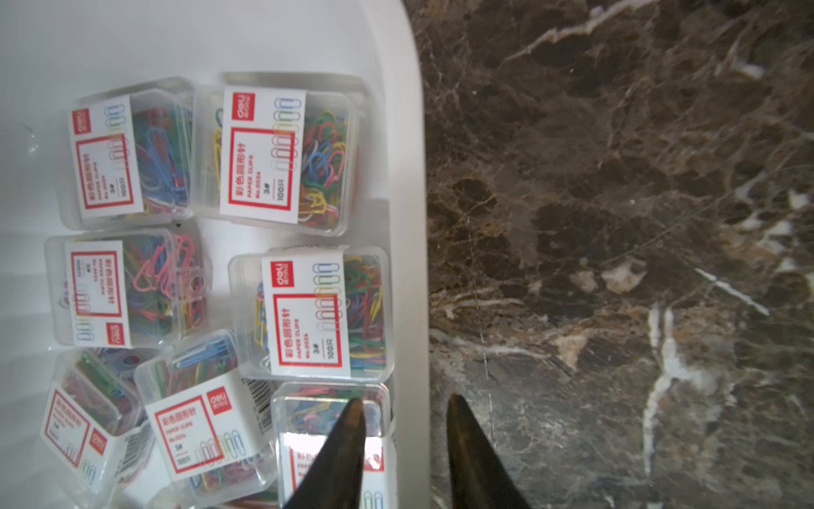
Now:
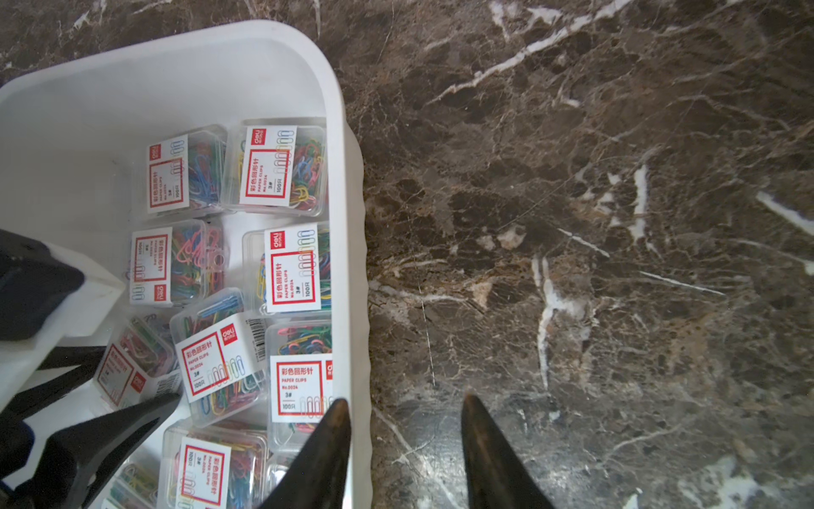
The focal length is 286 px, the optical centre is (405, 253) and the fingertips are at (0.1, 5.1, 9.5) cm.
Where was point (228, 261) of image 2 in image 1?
[210, 282]
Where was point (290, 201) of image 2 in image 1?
[299, 214]
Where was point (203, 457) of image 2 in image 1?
out of view
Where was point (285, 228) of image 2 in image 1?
[294, 257]
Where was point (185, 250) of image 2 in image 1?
[145, 272]
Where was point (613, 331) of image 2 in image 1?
[755, 414]
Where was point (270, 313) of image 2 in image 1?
[276, 374]
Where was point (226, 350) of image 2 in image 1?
[217, 422]
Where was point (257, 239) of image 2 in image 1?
[251, 266]
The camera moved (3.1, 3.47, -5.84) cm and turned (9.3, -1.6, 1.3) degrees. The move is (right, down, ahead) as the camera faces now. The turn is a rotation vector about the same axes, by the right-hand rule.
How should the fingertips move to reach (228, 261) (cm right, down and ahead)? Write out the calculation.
Same point in image 1: (210, 282)
Lens distortion: small
Without the rotation = (210, 282) rotated by (-9.3, 1.6, -1.3) degrees = (217, 334)
Disparity in y = 334 − 261 = 73 px
Pixels from centre = 334 − 253 = 81 px
Depth = (focal length × move down − pixels from centre × move ahead) ÷ disparity = (286 × 3.47 − 81 × (-5.84)) ÷ 73 = (992.42 − (-473.04)) ÷ 73 = 1465.46 ÷ 73 = 20.1 cm
Right of the camera = (x − centre x) × depth ÷ focal length = (228 − 405) × 20.1 ÷ 286 = -12.4 cm
Down from the camera = (y − centre y) × depth ÷ focal length = (261 − 253) × 20.1 ÷ 286 = 0.6 cm
Offset = (right, down, depth) − fingertips = (-12.4, 0.6, 20.1) − (0.1, 5.1, 9.5) = (-12.5, -4.5, 10.6) cm
Between the fingers? no
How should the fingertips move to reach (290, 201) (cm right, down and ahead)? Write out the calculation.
Same point in image 1: (299, 214)
Lens distortion: small
Without the rotation = (299, 214) rotated by (-9.3, 1.6, -1.3) degrees = (309, 263)
Disparity in y = 263 − 201 = 62 px
Pixels from centre = 263 − 253 = 10 px
Depth = (focal length × move down − pixels from centre × move ahead) ÷ disparity = (286 × 3.47 − 10 × (-5.84)) ÷ 62 = (992.42 − (-58.4)) ÷ 62 = 1050.82 ÷ 62 = 16.9 cm
Right of the camera ≈ -6.8 cm
Down from the camera ≈ -2.9 cm
Offset = (right, down, depth) − fingertips = (-6.8, -2.9, 16.9) − (0.1, 5.1, 9.5) = (-6.9, -8.0, 7.4) cm
Between the fingers? no
